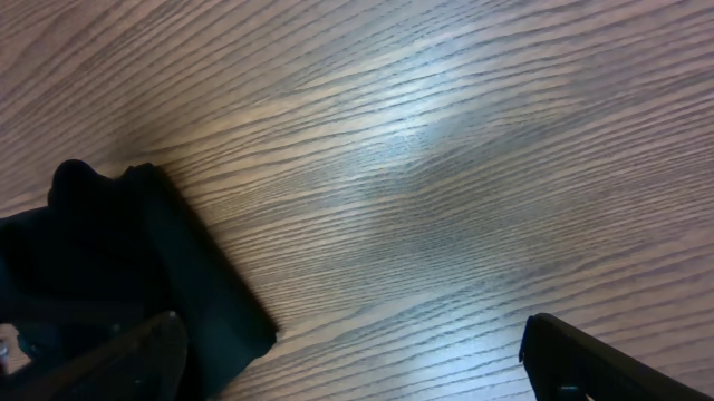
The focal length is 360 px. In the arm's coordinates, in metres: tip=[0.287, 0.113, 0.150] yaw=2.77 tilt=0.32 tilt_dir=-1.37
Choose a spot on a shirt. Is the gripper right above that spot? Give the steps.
Shirt: at (167, 267)
Where the gripper would land: (396, 214)
Offset right in the image: about -0.165 m
Offset up in the image: about -0.044 m
Image right, in the arm's axes = (cos(yaw), sin(yaw)) = (cos(2.77), sin(2.77)) = (-0.932, 0.363)
Image up, in the arm's axes = (-sin(yaw), cos(yaw)) = (-0.363, -0.932)
Move = offset right * image right + offset up * image up = -0.165 * (-0.932, 0.363) + (-0.044) * (-0.363, -0.932) = (0.170, -0.019) m
Target = tip + move = (0.287, 0.113) + (0.170, -0.019) = (0.457, 0.094) m
Length of the move = sqrt(0.170^2 + (-0.019)^2) = 0.171 m
Lined up (within 0.02 m)? 0.171 >= 0.02, so no
